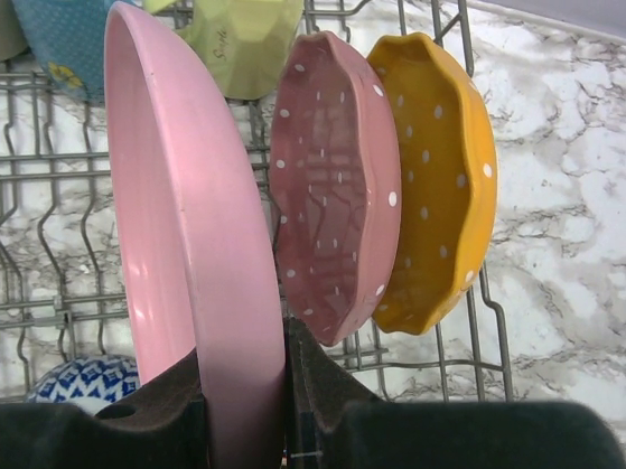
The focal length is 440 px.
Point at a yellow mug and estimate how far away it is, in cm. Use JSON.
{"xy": [242, 38], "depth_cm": 29.6}
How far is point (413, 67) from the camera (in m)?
0.264
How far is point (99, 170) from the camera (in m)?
0.356
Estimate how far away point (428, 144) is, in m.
0.263
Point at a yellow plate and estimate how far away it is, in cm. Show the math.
Pixel: (449, 167)
Edge pixels: (431, 40), (437, 321)
Size in pixels = sqrt((437 - 431)^2 + (321 - 40)^2) = 281 px
Actual size: about 15.4 cm
Depth = focal length * actual size / size in pixels = 440 * 15.4 / 281 = 24.1 cm
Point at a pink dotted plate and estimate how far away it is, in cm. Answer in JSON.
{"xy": [335, 174], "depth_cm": 26.9}
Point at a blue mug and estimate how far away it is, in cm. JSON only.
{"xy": [63, 30], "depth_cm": 27.5}
